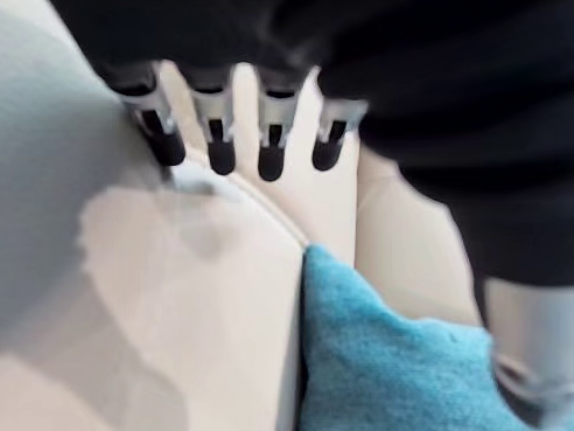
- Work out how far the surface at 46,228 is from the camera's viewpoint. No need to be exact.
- ~8 cm
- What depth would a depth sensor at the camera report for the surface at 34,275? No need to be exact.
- ~8 cm
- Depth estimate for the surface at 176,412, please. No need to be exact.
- ~10 cm
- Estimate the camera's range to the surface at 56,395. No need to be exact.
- ~7 cm
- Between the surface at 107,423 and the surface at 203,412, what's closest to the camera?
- the surface at 107,423
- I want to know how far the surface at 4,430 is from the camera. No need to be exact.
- ~6 cm
